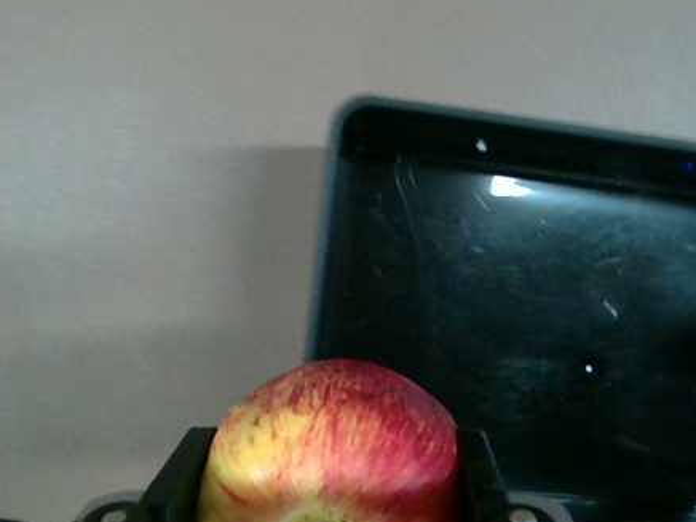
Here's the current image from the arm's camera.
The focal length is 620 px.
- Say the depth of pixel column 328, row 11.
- 33cm
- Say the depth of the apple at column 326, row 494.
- 13cm
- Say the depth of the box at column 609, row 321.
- 34cm
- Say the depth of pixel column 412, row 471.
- 13cm
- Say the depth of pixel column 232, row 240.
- 34cm
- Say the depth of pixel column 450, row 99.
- 33cm
